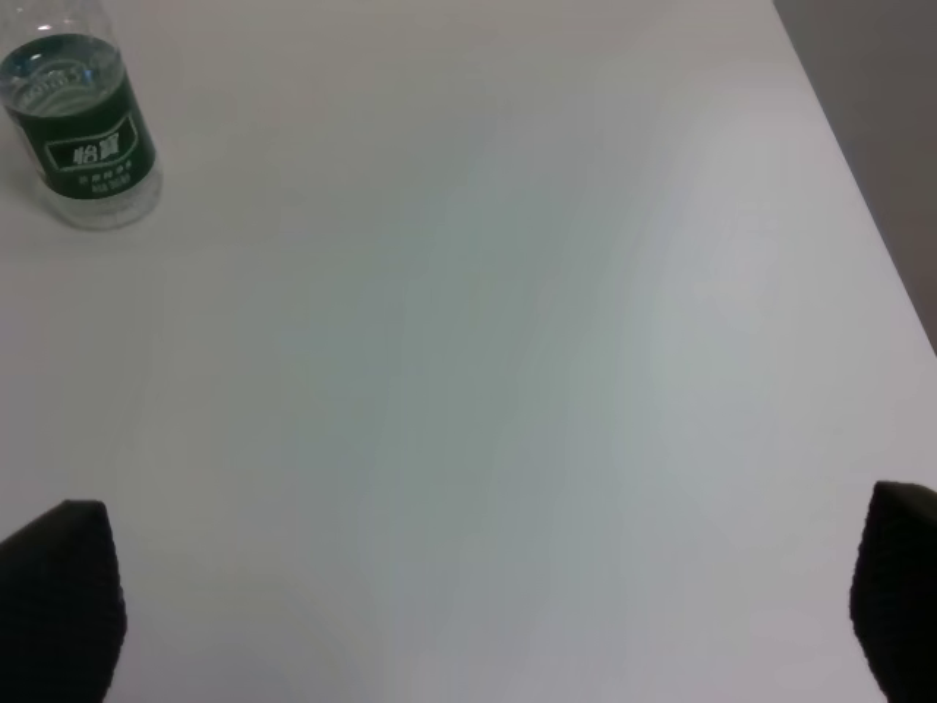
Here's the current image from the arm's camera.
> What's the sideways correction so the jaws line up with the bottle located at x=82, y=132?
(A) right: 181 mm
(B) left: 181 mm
B
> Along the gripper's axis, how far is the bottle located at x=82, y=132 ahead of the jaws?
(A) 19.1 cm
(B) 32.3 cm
B
